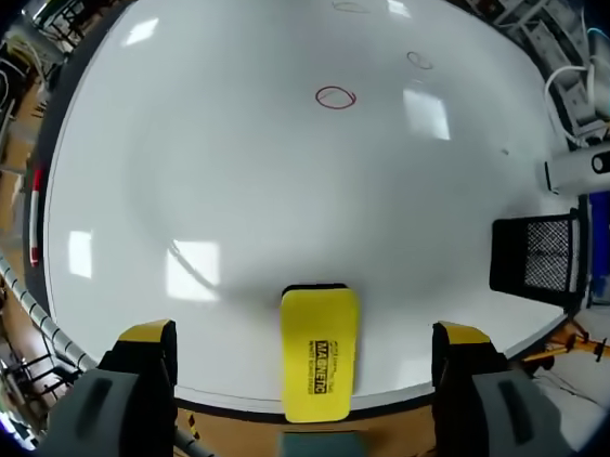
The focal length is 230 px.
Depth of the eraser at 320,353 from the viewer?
The camera is 13.3 cm from the eraser at 320,353.
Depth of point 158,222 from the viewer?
The camera is 15.4 cm from point 158,222.
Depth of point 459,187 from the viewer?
The camera is 17.1 cm from point 459,187.
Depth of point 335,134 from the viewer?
The camera is 16.6 cm from point 335,134.
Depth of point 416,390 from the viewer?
The camera is 16.1 cm from point 416,390.
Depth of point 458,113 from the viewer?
The camera is 17.5 cm from point 458,113.
